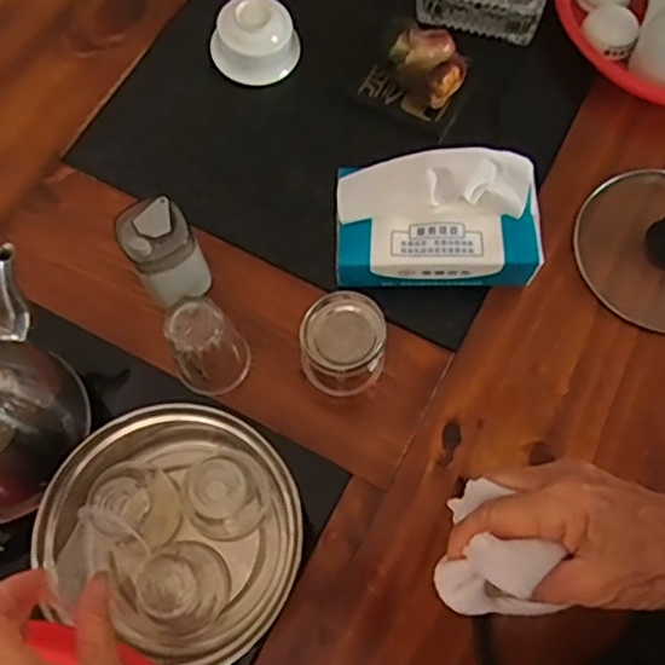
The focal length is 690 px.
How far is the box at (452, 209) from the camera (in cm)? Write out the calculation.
Edge pixels: (335, 216), (539, 216)
Physical size ~ 16.0 cm
Apparent size = 539 - 335 = 204 px
Distance from the camera = focal length * physical size / apparent size = 690 * 16.0 / 204 = 54.1 cm
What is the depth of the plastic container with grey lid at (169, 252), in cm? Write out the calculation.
Edge pixels: (144, 199), (196, 297)
Physical size ~ 8.7 cm
Apparent size = sqrt((196 - 144)**2 + (297 - 199)**2) = 111 px
Distance from the camera = focal length * physical size / apparent size = 690 * 8.7 / 111 = 54.1 cm
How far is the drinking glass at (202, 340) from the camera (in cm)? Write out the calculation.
Edge pixels: (172, 308), (235, 388)
Physical size ~ 7.7 cm
Apparent size = sqrt((235 - 172)**2 + (388 - 308)**2) = 102 px
Distance from the camera = focal length * physical size / apparent size = 690 * 7.7 / 102 = 52.1 cm
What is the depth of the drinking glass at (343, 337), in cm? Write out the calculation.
Edge pixels: (343, 290), (343, 396)
Physical size ~ 8.0 cm
Apparent size = 396 - 290 = 106 px
Distance from the camera = focal length * physical size / apparent size = 690 * 8.0 / 106 = 52.1 cm
